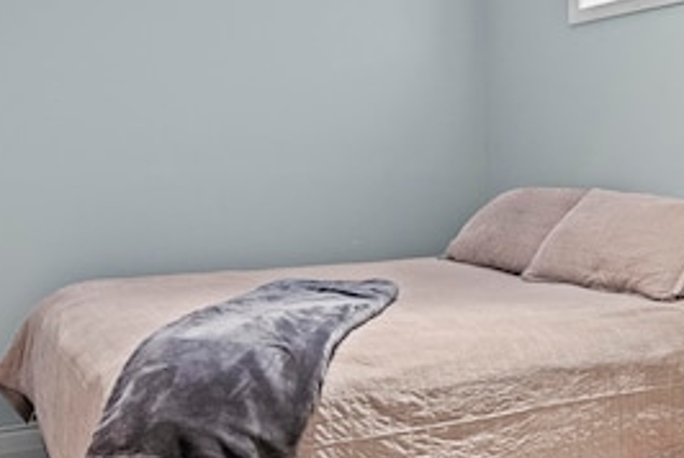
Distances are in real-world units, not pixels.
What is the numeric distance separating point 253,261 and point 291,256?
193 millimetres

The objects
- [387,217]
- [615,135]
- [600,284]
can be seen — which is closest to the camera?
[600,284]

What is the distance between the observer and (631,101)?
3421 mm

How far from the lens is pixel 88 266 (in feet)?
11.6

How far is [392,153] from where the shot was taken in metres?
4.16

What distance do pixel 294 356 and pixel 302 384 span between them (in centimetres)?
9

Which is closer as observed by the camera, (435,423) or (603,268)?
(435,423)

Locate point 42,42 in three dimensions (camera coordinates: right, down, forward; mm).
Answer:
(-1199, -750, 3383)

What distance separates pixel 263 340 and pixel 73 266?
66.2 inches

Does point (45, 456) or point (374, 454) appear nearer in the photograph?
point (374, 454)

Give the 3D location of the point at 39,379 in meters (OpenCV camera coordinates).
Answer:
(-0.95, 0.47, 2.79)

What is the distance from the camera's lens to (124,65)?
354cm

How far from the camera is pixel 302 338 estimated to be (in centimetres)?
216

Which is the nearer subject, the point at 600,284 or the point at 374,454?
the point at 374,454

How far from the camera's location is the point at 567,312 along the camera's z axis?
2564 millimetres

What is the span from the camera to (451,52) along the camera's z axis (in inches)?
168

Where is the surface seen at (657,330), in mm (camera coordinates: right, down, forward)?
(925, 292, 2551)

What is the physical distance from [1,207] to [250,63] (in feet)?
3.94

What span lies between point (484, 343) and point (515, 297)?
1.88 feet

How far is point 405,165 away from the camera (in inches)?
165

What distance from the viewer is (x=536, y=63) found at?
3.97m

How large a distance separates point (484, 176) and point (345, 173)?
0.79 m

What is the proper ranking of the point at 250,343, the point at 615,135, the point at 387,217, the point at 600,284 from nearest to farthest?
the point at 250,343, the point at 600,284, the point at 615,135, the point at 387,217
